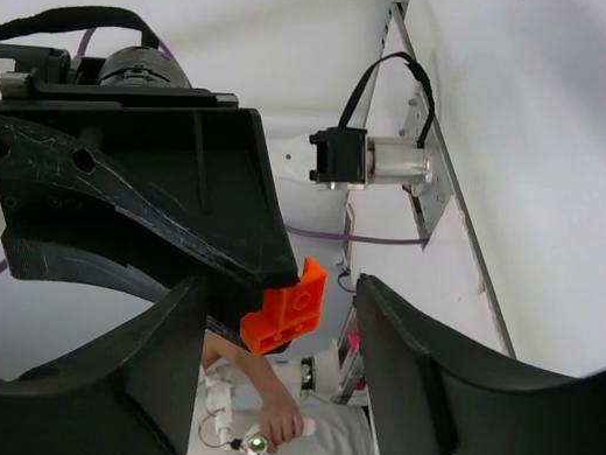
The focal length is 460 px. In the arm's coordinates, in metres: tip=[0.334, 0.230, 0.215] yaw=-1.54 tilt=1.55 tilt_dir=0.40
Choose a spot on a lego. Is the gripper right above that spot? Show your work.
Lego: pixel (284, 309)
Spot straight below the gripper: right of the picture
Gap right in the picture ≈ 0.013 m (measured in the arm's xy plane; from this camera angle, the point appears left of the landing spot)
Gap up in the picture ≈ -0.011 m
Picture right, in the arm's axes = (cos(yaw), sin(yaw)) = (cos(-1.54), sin(-1.54)) = (0.031, -1.000)
Picture up, in the arm's axes = (-sin(yaw), cos(yaw)) = (1.000, 0.031)
Move = gap right * picture right + gap up * picture up = 0.013 * (0.031, -1.000) + (-0.011) * (1.000, 0.031) = (-0.011, -0.013) m
Target = tip + move = (0.334, 0.230) + (-0.011, -0.013) = (0.323, 0.217) m
Length of the move = sqrt((-0.011)^2 + (-0.013)^2) = 0.017 m
Lined up (within 0.02 m)? 0.017 < 0.02, so yes
